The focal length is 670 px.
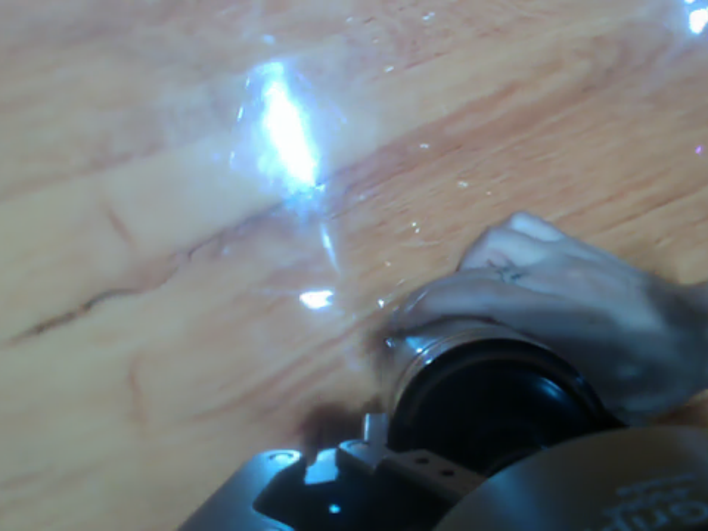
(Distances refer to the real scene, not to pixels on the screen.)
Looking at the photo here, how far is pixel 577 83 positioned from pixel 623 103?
2.3 cm

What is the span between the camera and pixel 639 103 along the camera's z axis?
11.83 inches

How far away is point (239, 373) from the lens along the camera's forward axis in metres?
0.301

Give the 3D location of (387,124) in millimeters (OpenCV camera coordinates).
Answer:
(15, -63, 297)

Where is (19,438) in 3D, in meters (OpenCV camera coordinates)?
(-0.146, 0.076, 0.298)

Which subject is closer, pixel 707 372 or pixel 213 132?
pixel 707 372

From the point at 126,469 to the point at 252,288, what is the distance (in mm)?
98

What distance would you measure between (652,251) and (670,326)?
0.055m

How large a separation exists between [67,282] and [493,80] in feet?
0.681

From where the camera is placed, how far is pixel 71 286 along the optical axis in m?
0.296

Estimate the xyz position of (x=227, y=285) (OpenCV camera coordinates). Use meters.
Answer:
(-0.056, 0.009, 0.298)

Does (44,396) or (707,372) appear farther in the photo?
(44,396)

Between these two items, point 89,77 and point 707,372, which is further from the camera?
point 89,77

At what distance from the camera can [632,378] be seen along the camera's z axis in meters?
0.262

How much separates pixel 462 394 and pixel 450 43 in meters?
0.175

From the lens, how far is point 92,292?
296mm

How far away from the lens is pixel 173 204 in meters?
0.296

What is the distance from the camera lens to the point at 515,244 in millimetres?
275

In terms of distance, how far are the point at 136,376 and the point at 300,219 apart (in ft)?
0.329

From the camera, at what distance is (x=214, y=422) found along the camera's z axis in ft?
0.988

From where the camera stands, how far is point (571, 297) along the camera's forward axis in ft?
0.847
